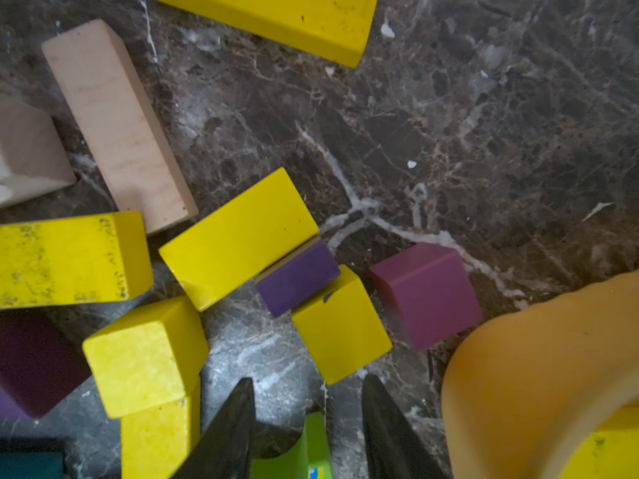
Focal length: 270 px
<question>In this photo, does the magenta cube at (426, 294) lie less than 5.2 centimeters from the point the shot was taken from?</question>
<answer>No.</answer>
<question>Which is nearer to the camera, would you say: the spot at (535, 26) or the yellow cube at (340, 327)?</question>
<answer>The yellow cube at (340, 327) is closer to the camera.</answer>
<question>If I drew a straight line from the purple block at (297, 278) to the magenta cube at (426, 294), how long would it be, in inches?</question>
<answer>~2.0 inches</answer>
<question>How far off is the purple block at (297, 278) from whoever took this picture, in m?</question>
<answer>I'd say 0.100 meters.</answer>
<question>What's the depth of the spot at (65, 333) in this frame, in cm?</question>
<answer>Depth: 11.9 centimeters.</answer>
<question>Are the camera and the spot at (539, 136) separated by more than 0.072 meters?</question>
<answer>Yes.</answer>
